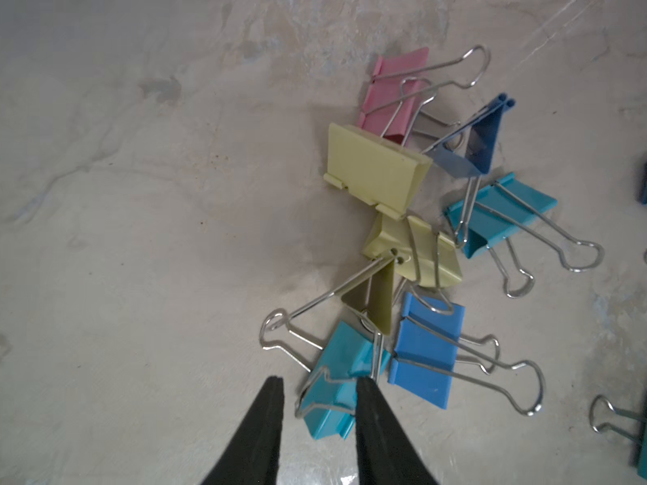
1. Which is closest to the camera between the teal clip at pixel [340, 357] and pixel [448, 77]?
The teal clip at pixel [340, 357].
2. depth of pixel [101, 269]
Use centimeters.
About 15.0 centimeters.
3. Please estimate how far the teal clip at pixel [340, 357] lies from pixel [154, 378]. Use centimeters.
About 10.3 centimeters.
